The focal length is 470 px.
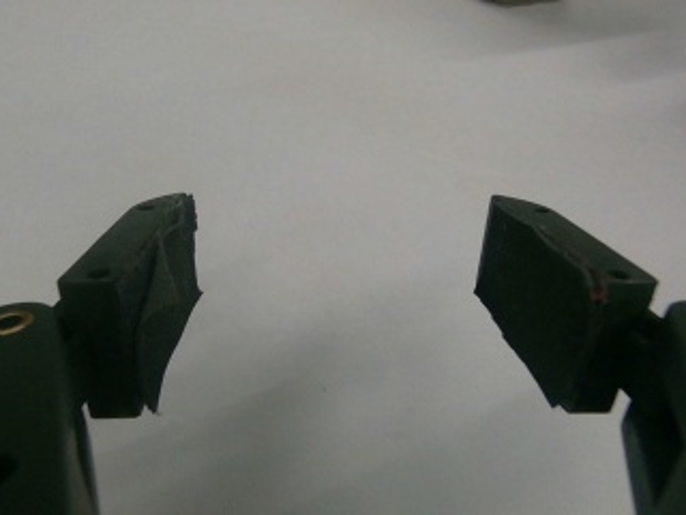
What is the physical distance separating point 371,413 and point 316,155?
4.16 inches

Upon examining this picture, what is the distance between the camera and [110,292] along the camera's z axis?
0.070 metres

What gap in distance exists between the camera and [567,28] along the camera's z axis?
1.003 ft

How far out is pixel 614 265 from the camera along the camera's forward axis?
8.0 cm

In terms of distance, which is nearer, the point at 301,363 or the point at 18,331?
the point at 18,331

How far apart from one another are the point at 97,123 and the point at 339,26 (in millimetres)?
146

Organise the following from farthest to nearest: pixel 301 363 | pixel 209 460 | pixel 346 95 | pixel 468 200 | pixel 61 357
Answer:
1. pixel 346 95
2. pixel 468 200
3. pixel 301 363
4. pixel 209 460
5. pixel 61 357

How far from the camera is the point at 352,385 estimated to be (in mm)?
132

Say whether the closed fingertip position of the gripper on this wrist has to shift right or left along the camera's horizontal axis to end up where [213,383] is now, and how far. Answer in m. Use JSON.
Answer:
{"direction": "left", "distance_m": 0.034}

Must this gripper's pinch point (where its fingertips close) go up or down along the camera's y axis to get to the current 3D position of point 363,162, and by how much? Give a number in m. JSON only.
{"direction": "up", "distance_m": 0.034}

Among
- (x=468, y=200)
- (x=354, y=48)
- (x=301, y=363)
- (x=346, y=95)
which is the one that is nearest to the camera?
(x=301, y=363)

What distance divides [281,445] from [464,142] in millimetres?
153

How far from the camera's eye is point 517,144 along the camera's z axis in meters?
0.217

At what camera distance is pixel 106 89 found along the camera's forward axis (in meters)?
0.193

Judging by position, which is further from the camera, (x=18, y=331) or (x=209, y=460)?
(x=209, y=460)

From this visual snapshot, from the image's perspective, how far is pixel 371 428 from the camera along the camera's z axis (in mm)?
125

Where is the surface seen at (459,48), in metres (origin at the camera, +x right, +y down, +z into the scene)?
(0.066, -0.118, 0.267)

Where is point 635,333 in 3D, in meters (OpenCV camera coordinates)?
(0.047, 0.012, 0.078)

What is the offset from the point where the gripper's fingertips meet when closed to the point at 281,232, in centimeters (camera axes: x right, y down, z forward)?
(-2.0, -0.4, 5.3)

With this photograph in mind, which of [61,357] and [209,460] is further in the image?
[209,460]

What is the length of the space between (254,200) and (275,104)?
6.1 centimetres

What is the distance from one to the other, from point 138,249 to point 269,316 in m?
0.065

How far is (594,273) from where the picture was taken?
0.256 feet

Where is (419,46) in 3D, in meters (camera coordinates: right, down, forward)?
(0.042, -0.117, 0.260)

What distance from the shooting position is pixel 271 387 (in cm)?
12.7

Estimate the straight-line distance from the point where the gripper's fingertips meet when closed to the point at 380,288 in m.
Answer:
0.050

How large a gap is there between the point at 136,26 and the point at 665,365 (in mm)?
254
